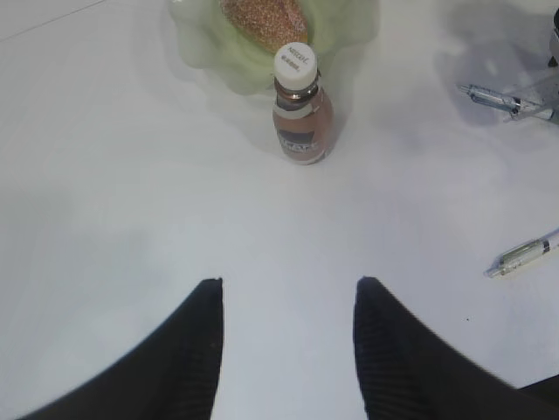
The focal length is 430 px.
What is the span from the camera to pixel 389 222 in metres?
0.440

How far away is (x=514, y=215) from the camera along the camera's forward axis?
0.426 m

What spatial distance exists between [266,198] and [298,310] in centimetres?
12.1

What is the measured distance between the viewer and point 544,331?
399mm

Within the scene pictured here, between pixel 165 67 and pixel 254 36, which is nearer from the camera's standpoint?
pixel 254 36

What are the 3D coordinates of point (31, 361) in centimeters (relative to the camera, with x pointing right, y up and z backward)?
(-26.1, -17.3, -45.4)

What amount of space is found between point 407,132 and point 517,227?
0.142 meters

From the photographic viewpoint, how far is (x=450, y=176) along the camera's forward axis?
0.444 m

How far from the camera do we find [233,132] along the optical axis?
0.486m

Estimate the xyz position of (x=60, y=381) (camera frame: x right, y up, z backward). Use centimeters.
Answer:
(-22.6, -18.9, -44.5)

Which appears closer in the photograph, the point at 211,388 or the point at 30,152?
the point at 211,388

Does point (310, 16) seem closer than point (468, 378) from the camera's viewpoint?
No

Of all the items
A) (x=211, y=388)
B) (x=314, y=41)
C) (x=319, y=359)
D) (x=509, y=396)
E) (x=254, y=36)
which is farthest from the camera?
(x=314, y=41)

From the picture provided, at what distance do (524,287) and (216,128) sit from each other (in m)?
0.355

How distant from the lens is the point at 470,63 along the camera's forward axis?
47.0 centimetres

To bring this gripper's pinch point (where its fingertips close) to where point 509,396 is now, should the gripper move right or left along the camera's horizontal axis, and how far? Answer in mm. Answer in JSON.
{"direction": "right", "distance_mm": 33}

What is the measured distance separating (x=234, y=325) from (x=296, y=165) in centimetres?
17.9

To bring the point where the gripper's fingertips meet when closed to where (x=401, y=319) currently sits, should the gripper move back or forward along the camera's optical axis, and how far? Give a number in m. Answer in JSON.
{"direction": "back", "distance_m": 0.027}

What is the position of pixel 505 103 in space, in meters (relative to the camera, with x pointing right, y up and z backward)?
(0.230, 0.095, -0.445)

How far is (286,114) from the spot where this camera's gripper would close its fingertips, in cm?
26.3

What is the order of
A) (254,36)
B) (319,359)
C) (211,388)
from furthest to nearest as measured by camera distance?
(254,36) > (319,359) > (211,388)

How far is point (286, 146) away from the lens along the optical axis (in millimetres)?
423

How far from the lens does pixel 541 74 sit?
45.6cm

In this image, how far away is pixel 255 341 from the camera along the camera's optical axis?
42.9 cm

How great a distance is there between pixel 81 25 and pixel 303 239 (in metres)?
0.393

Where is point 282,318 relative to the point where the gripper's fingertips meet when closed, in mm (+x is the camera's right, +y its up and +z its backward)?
(0, -90, -310)

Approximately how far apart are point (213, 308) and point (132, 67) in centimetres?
48.9
